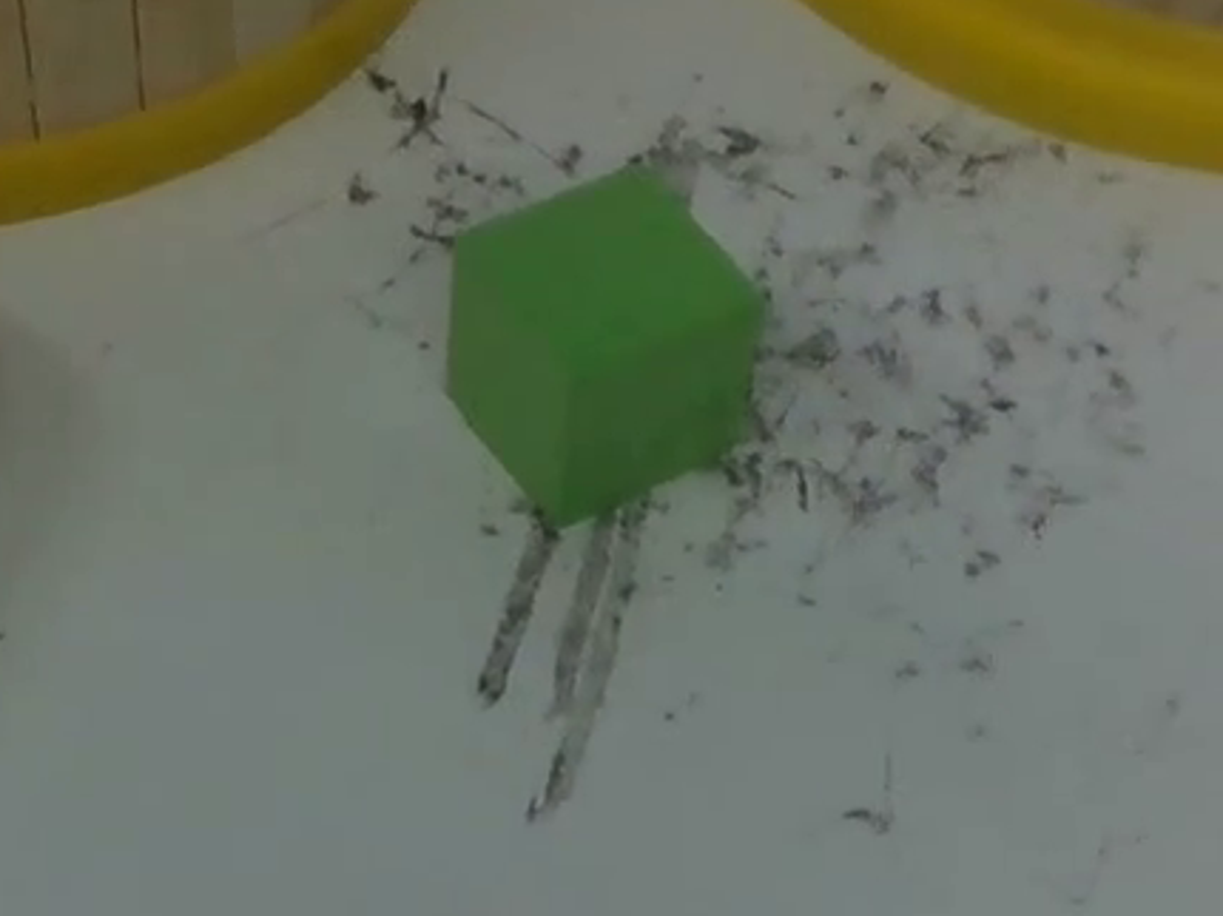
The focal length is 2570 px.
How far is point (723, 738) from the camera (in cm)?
38.2
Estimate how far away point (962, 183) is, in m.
0.45
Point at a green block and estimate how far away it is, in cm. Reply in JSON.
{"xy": [607, 314], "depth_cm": 38.0}
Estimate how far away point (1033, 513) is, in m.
0.41
